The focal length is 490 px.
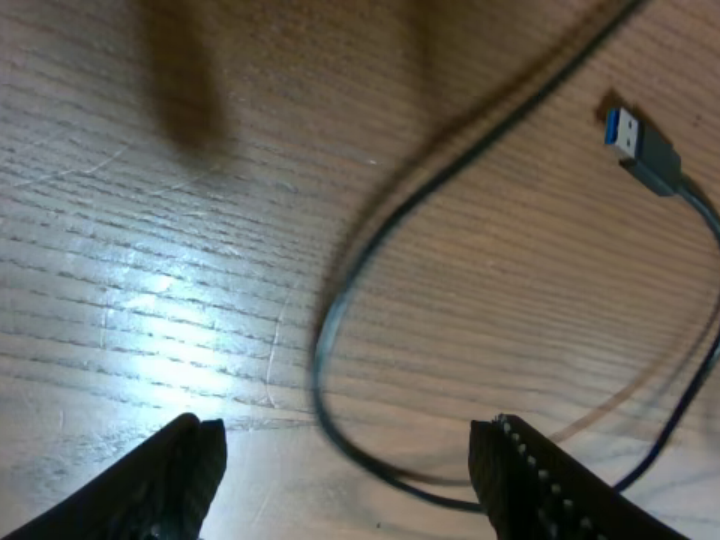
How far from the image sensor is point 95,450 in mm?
160

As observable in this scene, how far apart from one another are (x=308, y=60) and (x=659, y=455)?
27.8 centimetres

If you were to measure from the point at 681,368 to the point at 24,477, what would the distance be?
279mm

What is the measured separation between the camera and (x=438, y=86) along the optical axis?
13.7cm

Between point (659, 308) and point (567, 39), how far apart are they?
128mm

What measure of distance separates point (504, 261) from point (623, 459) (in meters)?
0.163

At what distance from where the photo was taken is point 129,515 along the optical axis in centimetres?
6.3

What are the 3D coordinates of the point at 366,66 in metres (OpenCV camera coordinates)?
(0.002, -0.054, 0.129)

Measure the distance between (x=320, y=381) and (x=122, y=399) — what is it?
0.065m

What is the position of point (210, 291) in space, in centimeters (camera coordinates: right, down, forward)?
(-4.5, 0.7, 14.6)

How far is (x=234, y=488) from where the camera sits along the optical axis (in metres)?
0.187

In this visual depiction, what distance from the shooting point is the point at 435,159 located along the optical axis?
14.7cm

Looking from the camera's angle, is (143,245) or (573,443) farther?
(573,443)

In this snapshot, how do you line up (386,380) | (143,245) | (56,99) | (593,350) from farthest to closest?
(593,350), (386,380), (143,245), (56,99)

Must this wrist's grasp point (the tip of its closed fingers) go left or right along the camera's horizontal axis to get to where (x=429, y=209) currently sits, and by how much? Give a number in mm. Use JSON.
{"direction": "right", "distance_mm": 25}

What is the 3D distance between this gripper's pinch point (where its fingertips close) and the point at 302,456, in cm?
10.4

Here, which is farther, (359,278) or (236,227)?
(359,278)

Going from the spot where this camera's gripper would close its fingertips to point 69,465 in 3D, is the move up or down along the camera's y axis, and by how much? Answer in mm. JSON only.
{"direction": "down", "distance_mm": 32}

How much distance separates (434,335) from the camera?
18.0 cm

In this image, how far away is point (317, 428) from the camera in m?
0.185

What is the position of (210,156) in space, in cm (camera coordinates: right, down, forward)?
(-3.9, -3.0, 12.8)

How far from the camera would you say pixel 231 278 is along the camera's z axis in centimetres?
14.6

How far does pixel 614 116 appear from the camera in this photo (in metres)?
0.157

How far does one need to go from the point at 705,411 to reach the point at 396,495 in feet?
0.580

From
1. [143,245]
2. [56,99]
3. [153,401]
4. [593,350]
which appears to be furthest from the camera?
[593,350]

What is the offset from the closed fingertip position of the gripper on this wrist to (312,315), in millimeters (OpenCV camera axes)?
(-13, -19, 65)

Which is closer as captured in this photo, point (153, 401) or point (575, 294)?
point (153, 401)
